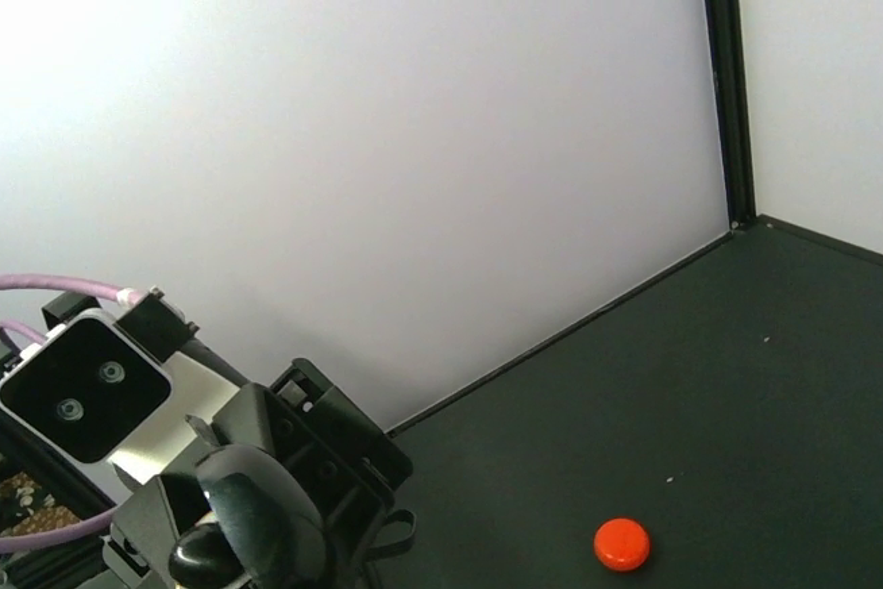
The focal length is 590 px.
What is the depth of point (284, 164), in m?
0.648
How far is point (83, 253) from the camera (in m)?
0.613
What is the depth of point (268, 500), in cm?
11.5
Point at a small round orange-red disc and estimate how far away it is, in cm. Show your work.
Pixel: (621, 536)
Endpoints: (602, 525), (641, 564)
Span in the image = √((641 - 602)² + (564 - 525)²) = 55 px
Physical span ≈ 4.7 cm
Distance from the camera = focal length × physical span / span in the image = 590 × 4.7 / 55 = 50.4 cm
